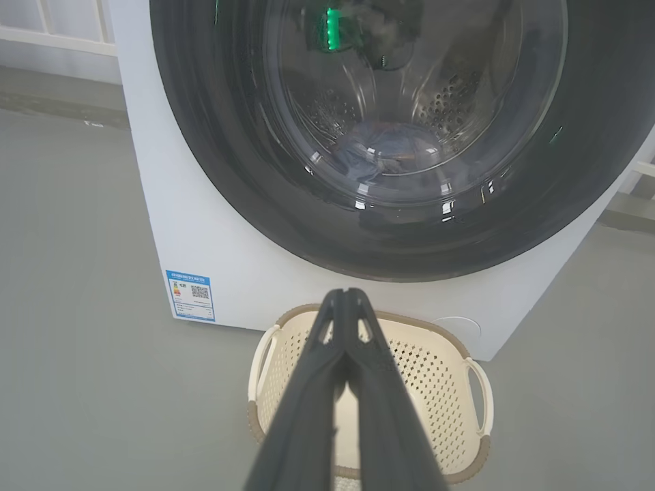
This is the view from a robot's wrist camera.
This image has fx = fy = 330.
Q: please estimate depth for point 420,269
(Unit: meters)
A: 0.426 meters
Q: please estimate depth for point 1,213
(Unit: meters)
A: 0.809 meters
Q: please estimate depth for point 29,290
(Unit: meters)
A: 0.645 meters
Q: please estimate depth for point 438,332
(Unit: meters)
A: 0.502 meters
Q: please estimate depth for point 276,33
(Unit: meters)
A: 0.352 meters
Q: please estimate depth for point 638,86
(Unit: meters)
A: 0.278 meters
